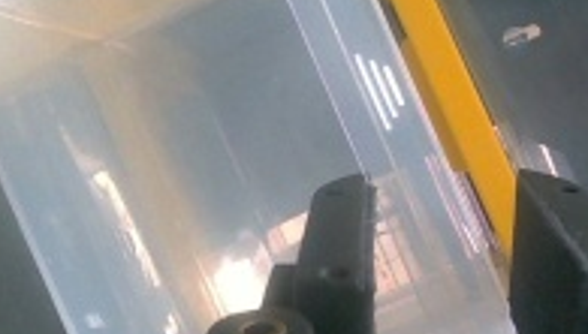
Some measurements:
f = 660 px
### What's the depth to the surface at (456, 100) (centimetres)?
18.6 cm

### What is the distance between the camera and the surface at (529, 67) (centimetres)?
19.1 cm

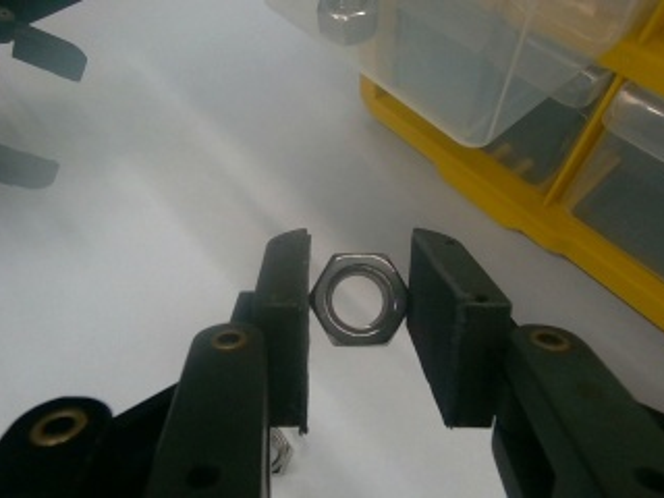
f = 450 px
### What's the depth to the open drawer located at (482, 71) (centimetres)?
12.5 cm

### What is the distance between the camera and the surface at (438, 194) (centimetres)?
27.8 cm

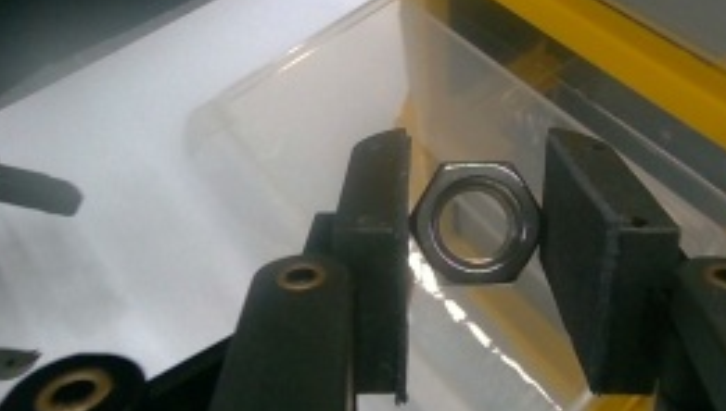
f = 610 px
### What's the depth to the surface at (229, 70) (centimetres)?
45.6 cm

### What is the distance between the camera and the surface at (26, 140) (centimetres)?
44.4 cm

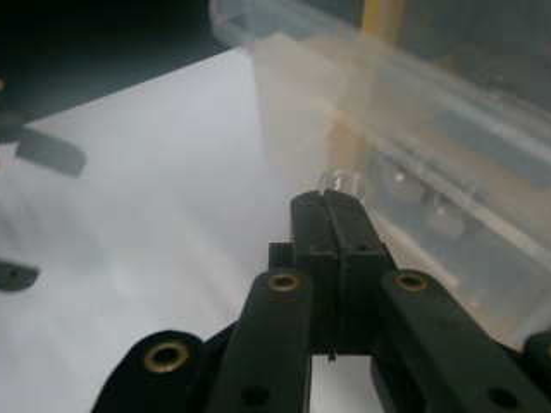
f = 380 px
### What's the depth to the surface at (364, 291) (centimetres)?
8.2 cm

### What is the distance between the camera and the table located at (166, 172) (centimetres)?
34.2 cm

